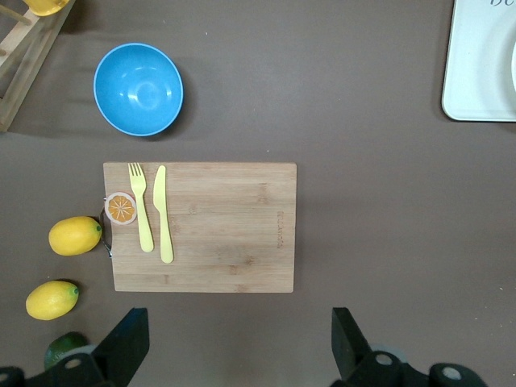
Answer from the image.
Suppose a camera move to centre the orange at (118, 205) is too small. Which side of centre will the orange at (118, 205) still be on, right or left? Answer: left
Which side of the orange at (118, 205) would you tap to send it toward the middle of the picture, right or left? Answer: left
